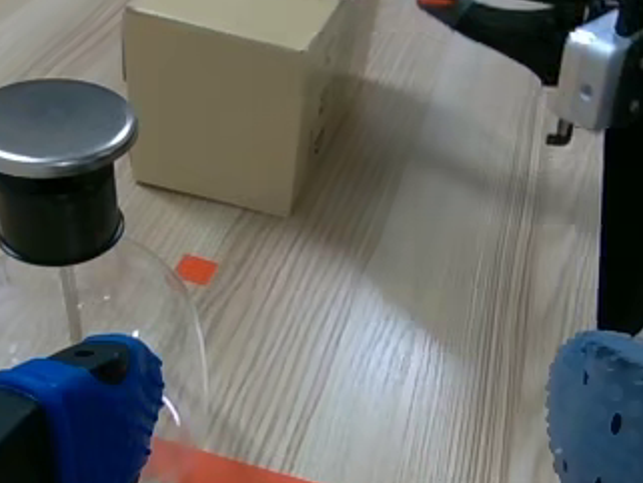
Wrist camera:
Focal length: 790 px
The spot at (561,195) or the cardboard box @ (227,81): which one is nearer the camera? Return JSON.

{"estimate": "cardboard box @ (227,81)"}

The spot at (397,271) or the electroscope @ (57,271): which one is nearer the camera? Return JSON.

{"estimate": "electroscope @ (57,271)"}

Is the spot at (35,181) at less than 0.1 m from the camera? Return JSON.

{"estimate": false}

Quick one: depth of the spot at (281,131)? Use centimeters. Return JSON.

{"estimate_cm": 41.3}

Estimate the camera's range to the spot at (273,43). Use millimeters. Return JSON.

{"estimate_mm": 388}

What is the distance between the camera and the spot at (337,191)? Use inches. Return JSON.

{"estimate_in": 18.6}

